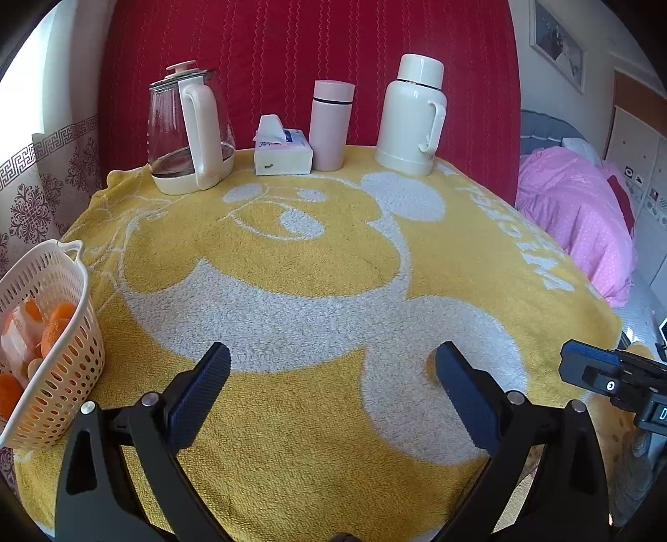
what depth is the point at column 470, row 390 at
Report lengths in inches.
3.0 in from the camera.
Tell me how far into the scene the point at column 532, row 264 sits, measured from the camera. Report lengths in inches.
Looks like 10.9 in.
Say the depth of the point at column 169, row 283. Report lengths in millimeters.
I'd estimate 203 mm.
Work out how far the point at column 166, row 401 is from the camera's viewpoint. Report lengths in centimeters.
I'd estimate 6.4 cm.
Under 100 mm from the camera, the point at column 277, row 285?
No.
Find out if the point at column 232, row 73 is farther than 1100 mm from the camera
No.
